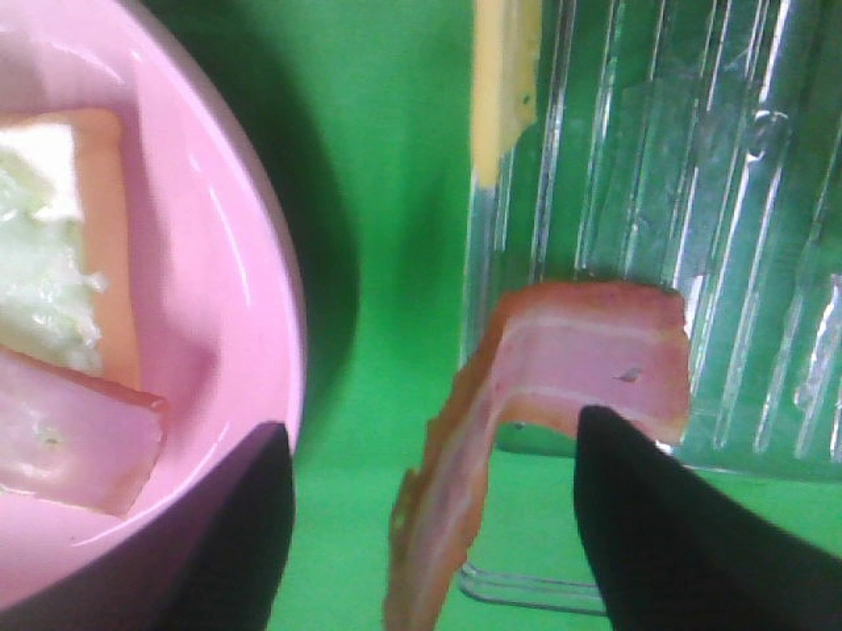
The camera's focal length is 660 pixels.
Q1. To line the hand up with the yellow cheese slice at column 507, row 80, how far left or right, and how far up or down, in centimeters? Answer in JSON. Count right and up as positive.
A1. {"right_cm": 1.2, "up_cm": 6.7}

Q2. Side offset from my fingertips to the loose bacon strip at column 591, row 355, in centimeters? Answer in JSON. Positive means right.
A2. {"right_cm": 4.7}

